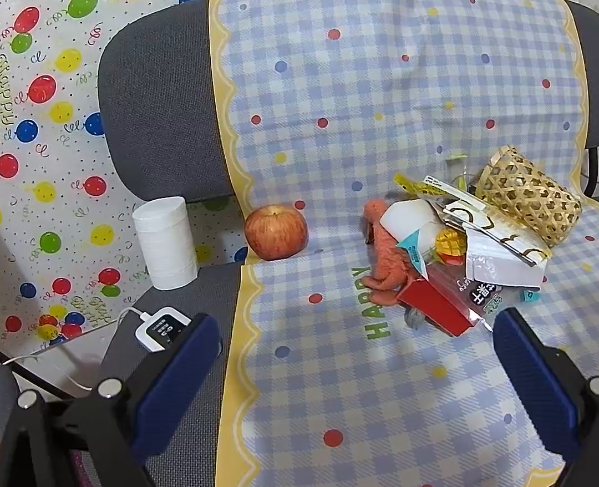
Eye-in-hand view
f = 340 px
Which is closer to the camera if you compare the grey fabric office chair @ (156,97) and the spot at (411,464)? the spot at (411,464)
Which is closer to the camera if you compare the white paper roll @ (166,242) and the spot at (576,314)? the spot at (576,314)
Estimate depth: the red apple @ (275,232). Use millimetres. 429 mm
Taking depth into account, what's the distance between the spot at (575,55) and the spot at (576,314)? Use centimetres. 42.8 cm
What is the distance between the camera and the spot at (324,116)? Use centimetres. 40.4 cm
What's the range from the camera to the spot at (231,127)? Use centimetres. 41.1 cm
